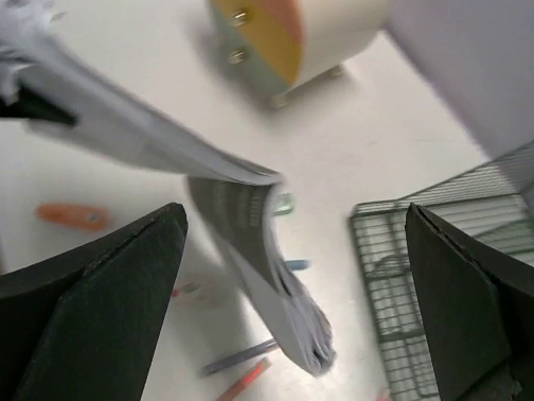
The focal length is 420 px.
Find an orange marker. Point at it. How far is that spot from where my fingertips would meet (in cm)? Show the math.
Where the fingertips would meet: pixel (295, 213), depth ≈ 14.9 cm
Orange marker: pixel (75, 216), depth ≈ 53.2 cm
Ahead = object depth − fingertip depth = 53.2 − 14.9 = 38.3 cm
Right of the fingertips ≈ -30.0 cm
Down from the fingertips ≈ 4.7 cm
Total distance = √(ahead² + right² + down²) = √(38.3² + (-30.0)² + 4.7²) = 48.9 cm
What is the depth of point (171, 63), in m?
0.691
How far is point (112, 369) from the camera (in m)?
0.096
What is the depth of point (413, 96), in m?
0.751
